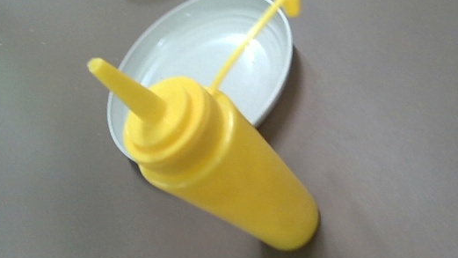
Could you work out the distance between the nozzle at (141, 100) and the mustard bottle at (193, 146)?
(A) 2.4 cm
(B) 4.1 cm
(C) 1.3 cm
Answer: (A)
How far back from the lens is the nozzle at (141, 100)?
(A) 2.7 cm
(B) 11.6 cm
(C) 1.3 cm
(D) 5.5 cm
Answer: (B)
How far away from the viewer does the mustard bottle at (193, 146) sit?
(A) 5.9 cm
(B) 11.9 cm
Answer: (B)
How long is the nozzle at (141, 100), as best you can tell?
(A) 2.8 cm
(B) 1.7 cm
Answer: (A)
